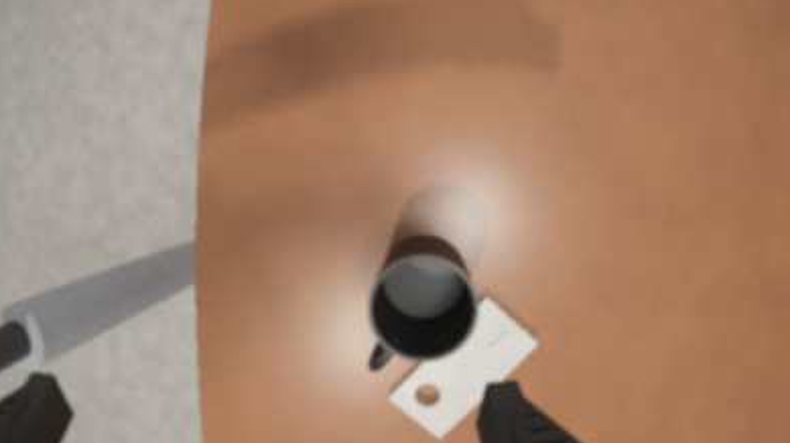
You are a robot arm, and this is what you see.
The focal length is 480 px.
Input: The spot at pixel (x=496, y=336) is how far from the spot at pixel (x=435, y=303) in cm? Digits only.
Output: 6
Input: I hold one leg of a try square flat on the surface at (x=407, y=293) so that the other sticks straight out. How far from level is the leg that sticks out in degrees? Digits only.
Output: 90
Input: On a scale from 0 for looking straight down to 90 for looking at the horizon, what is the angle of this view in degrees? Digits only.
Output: 7
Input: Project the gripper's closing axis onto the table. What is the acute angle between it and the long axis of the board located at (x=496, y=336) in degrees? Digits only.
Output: 50
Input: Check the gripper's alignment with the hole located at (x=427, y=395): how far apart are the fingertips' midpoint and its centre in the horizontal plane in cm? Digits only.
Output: 16
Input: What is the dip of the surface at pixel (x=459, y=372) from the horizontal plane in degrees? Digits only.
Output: 0
